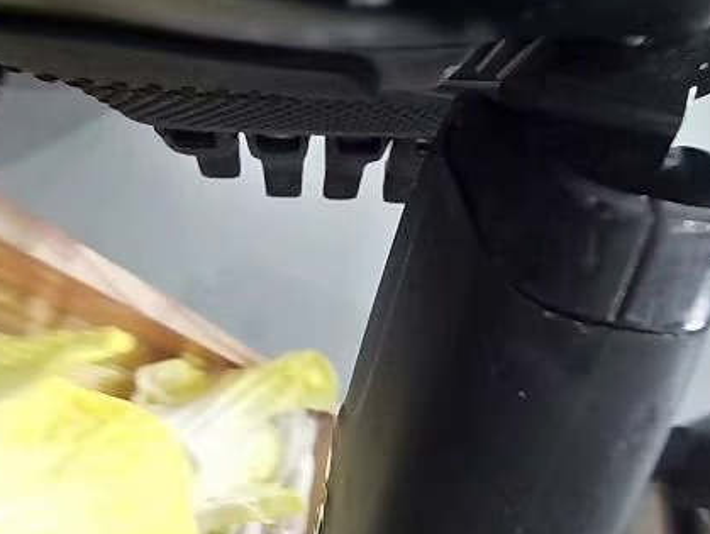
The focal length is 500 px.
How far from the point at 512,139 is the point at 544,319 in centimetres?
1.9

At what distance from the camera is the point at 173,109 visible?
0.248 feet

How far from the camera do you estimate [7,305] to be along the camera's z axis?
0.620 feet

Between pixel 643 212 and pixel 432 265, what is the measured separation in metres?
0.021

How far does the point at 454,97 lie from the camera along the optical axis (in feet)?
0.199

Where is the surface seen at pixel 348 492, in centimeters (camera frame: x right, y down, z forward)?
(-0.1, 3.3, 7.4)

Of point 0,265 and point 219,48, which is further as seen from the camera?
point 0,265

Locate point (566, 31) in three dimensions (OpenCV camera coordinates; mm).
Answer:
(21, -23, 51)

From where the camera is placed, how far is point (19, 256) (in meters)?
0.185

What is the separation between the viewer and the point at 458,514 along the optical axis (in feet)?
0.201

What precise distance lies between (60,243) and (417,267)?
0.189 meters

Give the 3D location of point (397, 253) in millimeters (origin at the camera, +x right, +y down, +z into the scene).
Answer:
(5, -2, 66)

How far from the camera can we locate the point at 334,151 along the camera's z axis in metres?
0.108

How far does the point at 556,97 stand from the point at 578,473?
4.1cm

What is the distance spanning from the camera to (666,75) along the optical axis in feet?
0.177

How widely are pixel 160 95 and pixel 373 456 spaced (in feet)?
0.190

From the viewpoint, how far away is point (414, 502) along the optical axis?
0.063 meters

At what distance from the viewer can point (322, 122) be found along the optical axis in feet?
0.257

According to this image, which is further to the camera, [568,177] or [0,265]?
[0,265]
